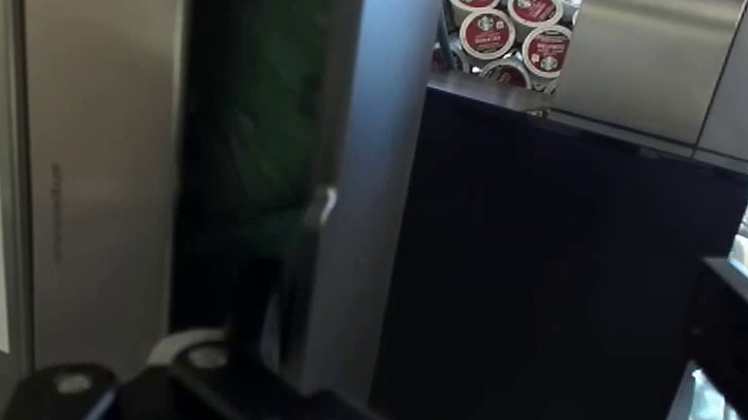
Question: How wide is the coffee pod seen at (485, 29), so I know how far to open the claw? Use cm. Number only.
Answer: 4.9

